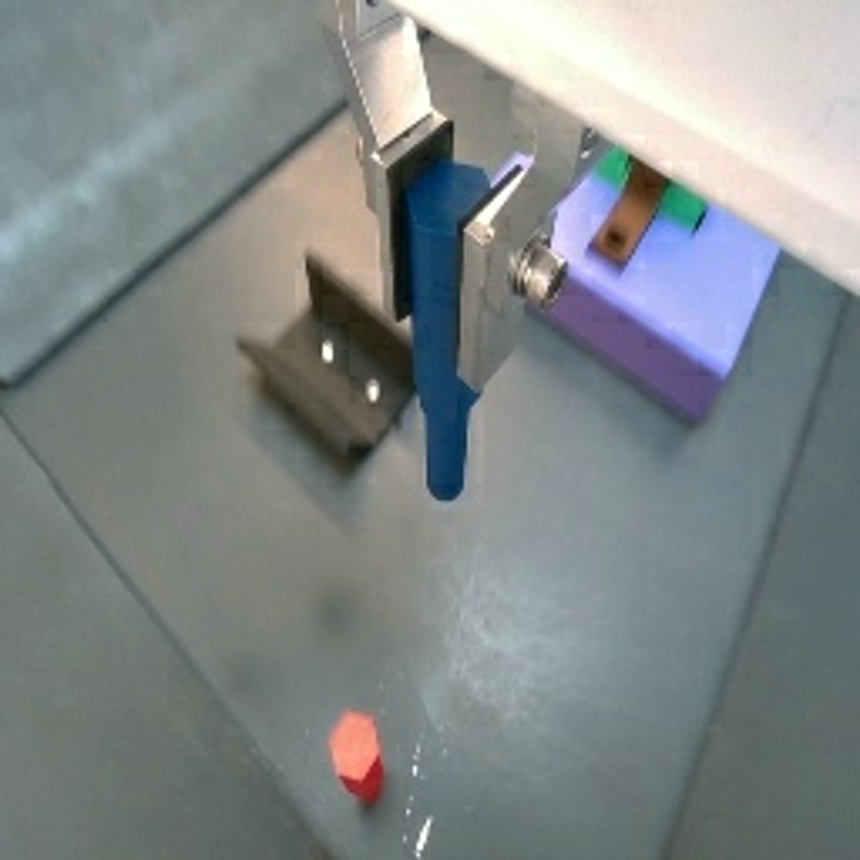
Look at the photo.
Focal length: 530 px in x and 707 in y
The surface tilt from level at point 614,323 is 89°.
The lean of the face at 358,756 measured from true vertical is 85°.
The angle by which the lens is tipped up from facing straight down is 34°.
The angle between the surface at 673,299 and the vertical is 89°.
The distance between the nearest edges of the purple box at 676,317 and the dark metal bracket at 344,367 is 126 millimeters.
